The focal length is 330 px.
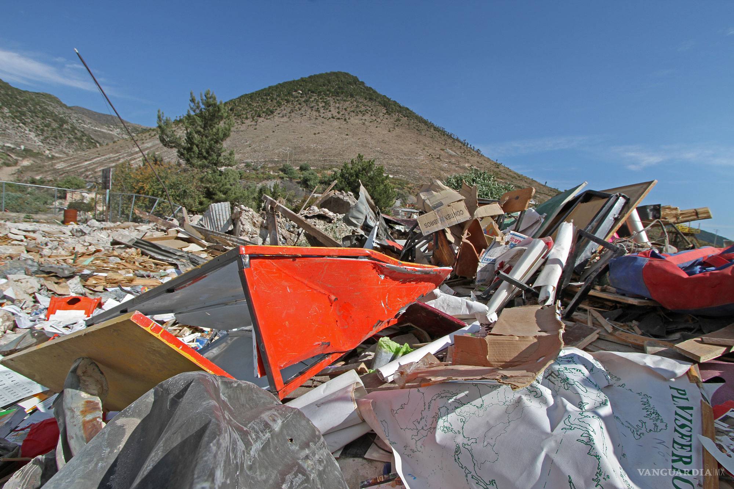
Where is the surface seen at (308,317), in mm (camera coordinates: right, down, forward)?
(-325, 406, 1861)

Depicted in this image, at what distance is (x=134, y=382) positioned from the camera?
1.58 meters

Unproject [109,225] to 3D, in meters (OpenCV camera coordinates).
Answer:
(-7.62, -0.55, 9.88)

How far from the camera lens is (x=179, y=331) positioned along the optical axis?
13.1ft

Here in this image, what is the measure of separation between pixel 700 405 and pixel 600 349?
1315 mm

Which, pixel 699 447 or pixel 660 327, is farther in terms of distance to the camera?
pixel 660 327

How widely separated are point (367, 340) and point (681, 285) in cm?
281

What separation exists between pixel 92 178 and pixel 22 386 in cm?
3415

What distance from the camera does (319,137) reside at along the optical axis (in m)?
49.8

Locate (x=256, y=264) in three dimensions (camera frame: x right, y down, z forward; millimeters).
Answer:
(-519, 93, 1570)

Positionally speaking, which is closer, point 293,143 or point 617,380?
point 617,380

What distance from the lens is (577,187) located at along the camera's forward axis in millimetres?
5426

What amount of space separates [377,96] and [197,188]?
68.0 meters

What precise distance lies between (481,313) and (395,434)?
1.69 m

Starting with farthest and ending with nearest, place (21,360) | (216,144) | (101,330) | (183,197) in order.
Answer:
(216,144), (183,197), (21,360), (101,330)

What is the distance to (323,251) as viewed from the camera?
5.96 feet

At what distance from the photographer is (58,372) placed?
167cm

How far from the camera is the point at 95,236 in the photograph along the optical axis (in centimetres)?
820

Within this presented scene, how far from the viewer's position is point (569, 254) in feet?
13.2

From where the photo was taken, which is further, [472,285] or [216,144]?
[216,144]

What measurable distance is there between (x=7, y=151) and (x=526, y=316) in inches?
2180

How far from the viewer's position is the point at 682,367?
186cm

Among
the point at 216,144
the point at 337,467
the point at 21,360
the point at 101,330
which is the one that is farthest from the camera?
the point at 216,144
